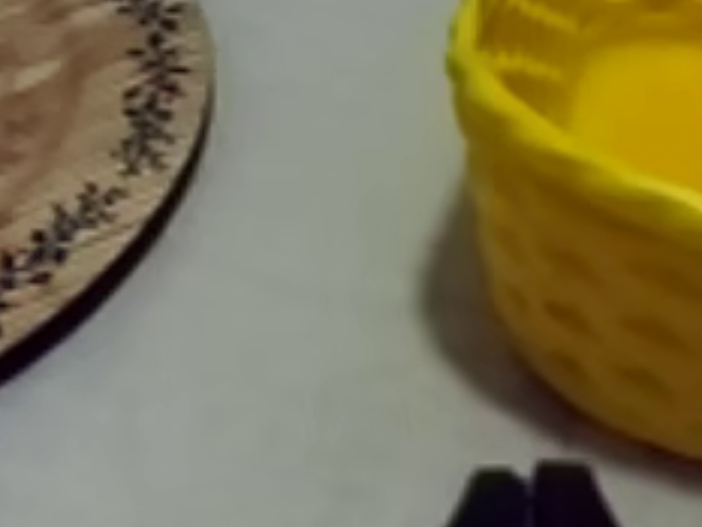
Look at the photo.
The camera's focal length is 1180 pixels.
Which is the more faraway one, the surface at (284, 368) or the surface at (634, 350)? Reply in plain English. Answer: Between the surface at (284, 368) and the surface at (634, 350), the object deeper in the scene is the surface at (284, 368).
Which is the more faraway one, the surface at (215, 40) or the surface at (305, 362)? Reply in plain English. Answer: Between the surface at (215, 40) and the surface at (305, 362), the object deeper in the scene is the surface at (215, 40).
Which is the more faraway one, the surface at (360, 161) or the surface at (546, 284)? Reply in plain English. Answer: Between the surface at (360, 161) and the surface at (546, 284), the object deeper in the scene is the surface at (360, 161).
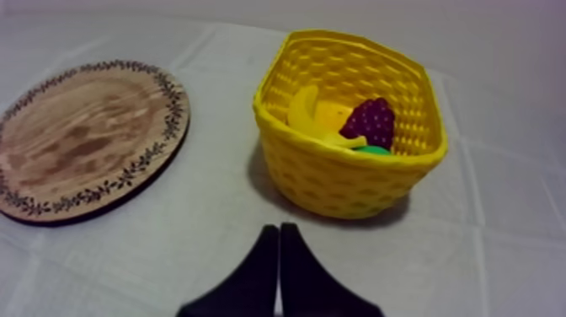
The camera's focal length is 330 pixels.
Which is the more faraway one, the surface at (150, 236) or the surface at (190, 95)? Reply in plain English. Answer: Between the surface at (150, 236) and the surface at (190, 95), the object deeper in the scene is the surface at (190, 95).
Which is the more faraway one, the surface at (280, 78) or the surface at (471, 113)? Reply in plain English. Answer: Between the surface at (280, 78) and the surface at (471, 113), the object deeper in the scene is the surface at (471, 113).
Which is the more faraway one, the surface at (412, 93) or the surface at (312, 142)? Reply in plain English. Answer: Between the surface at (412, 93) and the surface at (312, 142), the object deeper in the scene is the surface at (412, 93).
